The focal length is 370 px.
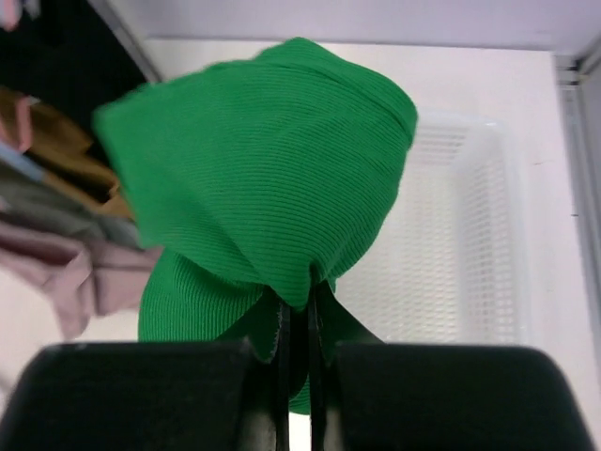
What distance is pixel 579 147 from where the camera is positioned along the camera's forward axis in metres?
0.60

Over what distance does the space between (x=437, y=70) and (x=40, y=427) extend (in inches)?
28.17

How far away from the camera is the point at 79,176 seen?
15.40 inches

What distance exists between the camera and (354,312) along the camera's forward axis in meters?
0.52

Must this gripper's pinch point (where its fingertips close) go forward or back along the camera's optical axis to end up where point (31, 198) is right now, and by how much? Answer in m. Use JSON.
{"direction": "forward", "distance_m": 0.214}

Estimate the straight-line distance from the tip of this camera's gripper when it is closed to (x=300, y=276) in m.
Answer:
0.04

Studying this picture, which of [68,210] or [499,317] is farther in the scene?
[499,317]

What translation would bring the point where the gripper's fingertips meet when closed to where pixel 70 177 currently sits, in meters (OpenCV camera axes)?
(-0.244, -0.075, 0.234)

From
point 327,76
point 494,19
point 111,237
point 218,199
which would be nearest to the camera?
point 218,199

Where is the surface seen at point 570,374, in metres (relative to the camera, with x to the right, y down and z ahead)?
(0.359, 0.195, 0.490)

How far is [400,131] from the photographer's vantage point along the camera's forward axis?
15.1 centimetres

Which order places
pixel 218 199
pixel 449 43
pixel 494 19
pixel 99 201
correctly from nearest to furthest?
pixel 218 199
pixel 99 201
pixel 494 19
pixel 449 43

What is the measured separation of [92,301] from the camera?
19.12 inches

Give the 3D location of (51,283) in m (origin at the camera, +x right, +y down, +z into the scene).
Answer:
(-0.344, 0.073, 0.495)

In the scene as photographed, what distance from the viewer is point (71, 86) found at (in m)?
0.36

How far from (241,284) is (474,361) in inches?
3.83

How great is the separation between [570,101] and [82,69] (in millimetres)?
736

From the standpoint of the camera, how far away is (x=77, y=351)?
0.112 feet

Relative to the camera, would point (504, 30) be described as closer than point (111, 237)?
No

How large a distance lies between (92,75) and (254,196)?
387 millimetres

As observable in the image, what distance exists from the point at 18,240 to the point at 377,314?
0.43 m

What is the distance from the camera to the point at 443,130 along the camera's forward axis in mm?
513

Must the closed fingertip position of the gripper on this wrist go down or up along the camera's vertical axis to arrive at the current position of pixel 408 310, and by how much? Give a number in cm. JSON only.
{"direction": "down", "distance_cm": 9.5}

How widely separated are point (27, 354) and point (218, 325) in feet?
1.83

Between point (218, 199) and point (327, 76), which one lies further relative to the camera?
point (327, 76)

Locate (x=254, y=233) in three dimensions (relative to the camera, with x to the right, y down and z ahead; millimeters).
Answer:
(-15, 1, 114)

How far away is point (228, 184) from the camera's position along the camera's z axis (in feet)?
0.41
